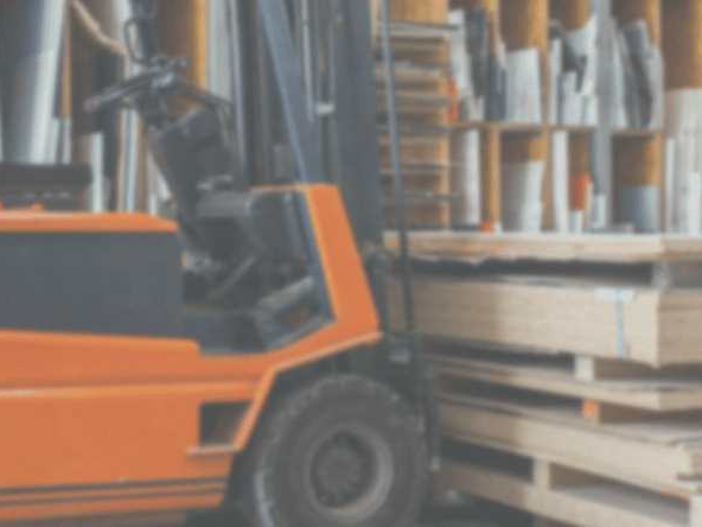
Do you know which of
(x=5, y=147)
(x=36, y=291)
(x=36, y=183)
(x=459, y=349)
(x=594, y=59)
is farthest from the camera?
(x=594, y=59)

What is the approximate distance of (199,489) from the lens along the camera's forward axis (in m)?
3.43

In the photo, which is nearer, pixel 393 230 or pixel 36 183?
pixel 36 183

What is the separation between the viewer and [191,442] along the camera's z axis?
133 inches

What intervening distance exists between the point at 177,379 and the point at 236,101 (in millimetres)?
1226

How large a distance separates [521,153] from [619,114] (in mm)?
523

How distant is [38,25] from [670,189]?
11.0 feet

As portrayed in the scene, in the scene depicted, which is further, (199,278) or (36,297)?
(199,278)

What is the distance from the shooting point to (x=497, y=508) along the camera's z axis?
443cm

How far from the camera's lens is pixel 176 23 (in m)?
5.70

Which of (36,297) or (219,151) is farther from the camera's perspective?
(219,151)

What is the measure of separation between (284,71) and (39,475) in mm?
1329

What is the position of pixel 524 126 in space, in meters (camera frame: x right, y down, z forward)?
(0.79, -0.63, 6.38)

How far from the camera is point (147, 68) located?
12.8 ft

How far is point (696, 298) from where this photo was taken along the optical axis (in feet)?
11.5

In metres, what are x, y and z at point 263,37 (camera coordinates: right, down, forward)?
(-0.27, -0.71, 4.35)

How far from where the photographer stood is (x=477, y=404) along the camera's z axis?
4216mm

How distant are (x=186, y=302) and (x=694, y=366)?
143cm

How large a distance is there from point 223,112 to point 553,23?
300 centimetres

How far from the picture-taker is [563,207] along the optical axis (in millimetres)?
6534

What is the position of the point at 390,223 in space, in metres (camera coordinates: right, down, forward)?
(0.17, -0.17, 5.88)

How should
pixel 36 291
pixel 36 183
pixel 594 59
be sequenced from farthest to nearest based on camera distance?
pixel 594 59
pixel 36 183
pixel 36 291

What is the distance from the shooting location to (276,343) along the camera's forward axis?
3.62 meters
